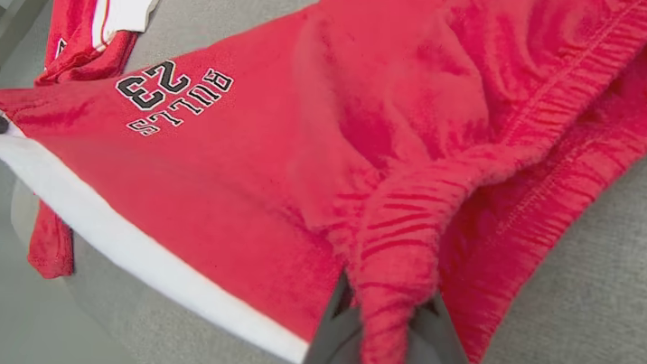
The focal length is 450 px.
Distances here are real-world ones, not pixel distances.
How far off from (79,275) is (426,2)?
0.33m

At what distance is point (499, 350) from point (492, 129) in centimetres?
8.5

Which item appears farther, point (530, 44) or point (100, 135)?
point (100, 135)

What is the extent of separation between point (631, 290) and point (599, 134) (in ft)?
0.19

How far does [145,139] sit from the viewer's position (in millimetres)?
234

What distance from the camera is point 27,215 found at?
1.555 feet

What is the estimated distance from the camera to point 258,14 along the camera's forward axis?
1.188 feet

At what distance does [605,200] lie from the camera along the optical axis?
160 mm

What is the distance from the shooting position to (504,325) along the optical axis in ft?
0.55

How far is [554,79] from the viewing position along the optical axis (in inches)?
6.26

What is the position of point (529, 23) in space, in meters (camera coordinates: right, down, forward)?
(0.084, -0.065, 0.172)

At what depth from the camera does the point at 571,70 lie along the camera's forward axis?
15.6 centimetres

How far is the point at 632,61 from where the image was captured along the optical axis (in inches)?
6.31

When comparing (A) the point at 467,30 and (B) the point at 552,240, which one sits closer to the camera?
(B) the point at 552,240

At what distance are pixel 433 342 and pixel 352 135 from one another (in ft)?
0.40

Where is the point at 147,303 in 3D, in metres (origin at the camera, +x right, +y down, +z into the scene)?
(-0.113, 0.079, 0.306)

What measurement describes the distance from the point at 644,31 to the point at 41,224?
0.46 meters

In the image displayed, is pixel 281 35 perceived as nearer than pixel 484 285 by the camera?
No

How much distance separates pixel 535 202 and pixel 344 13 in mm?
150

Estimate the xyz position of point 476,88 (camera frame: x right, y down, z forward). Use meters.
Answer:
(0.060, -0.037, 0.168)

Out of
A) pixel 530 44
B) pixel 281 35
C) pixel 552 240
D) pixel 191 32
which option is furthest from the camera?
pixel 191 32

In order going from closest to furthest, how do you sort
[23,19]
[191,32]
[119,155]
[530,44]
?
[530,44], [119,155], [191,32], [23,19]

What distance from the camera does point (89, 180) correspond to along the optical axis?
197 mm
